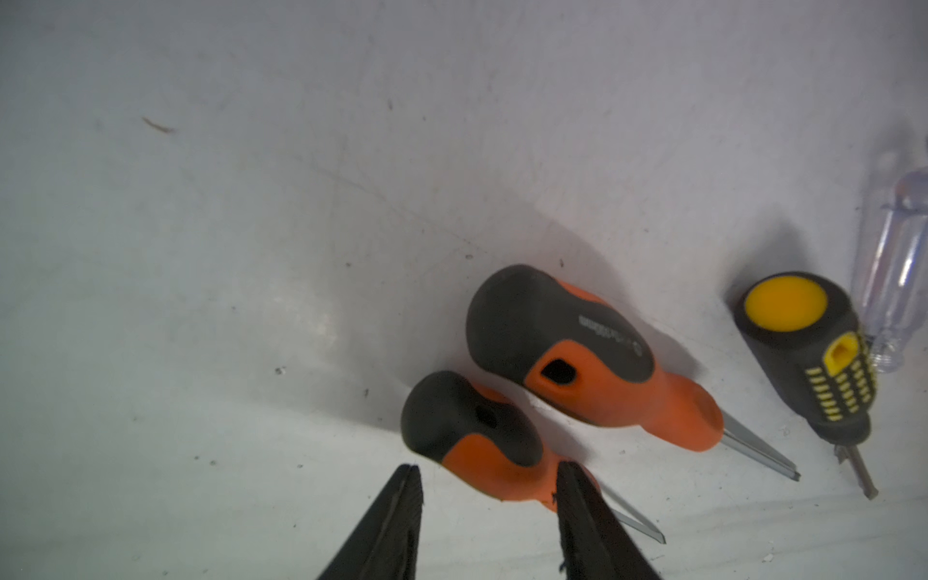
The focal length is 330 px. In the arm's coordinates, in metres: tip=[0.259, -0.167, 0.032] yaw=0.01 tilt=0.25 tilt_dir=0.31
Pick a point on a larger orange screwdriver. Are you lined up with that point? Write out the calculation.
Larger orange screwdriver: at (577, 360)
Going straight down, the gripper lands at: (480, 475)
Offset right in the picture ≈ 0.020 m
Offset up in the picture ≈ 0.041 m
Picture right, in the arm's axes = (cos(yaw), sin(yaw)) = (cos(0.01), sin(0.01)) = (1.000, 0.010)
Picture up, in the arm's axes = (-sin(yaw), cos(yaw)) = (-0.010, 1.000)
Move = offset right × picture right + offset up × picture up = 0.020 × (1.000, 0.010) + 0.041 × (-0.010, 1.000) = (0.020, 0.041) m
Goal = tip + move = (0.259, -0.167) + (0.020, 0.041) = (0.279, -0.126) m
Length of the move = √(0.020² + 0.041²) = 0.046 m
Lined up (within 0.02 m)? 0.046 ≥ 0.02, so no
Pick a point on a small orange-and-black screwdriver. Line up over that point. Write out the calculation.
Small orange-and-black screwdriver: at (482, 442)
Going straight down, the gripper lands at: (480, 475)
Offset right in the picture ≈ -0.001 m
Offset up in the picture ≈ 0.017 m
Picture right, in the arm's axes = (cos(yaw), sin(yaw)) = (cos(0.01), sin(0.01)) = (1.000, 0.010)
Picture up, in the arm's axes = (-sin(yaw), cos(yaw)) = (-0.010, 1.000)
Move = offset right × picture right + offset up × picture up = -0.001 × (1.000, 0.010) + 0.017 × (-0.010, 1.000) = (-0.001, 0.017) m
Goal = tip + move = (0.259, -0.167) + (-0.001, 0.017) = (0.258, -0.150) m
Length of the move = √((-0.001)² + 0.017²) = 0.017 m
Already lined up (within 0.02 m)? 0.017 < 0.02, so yes
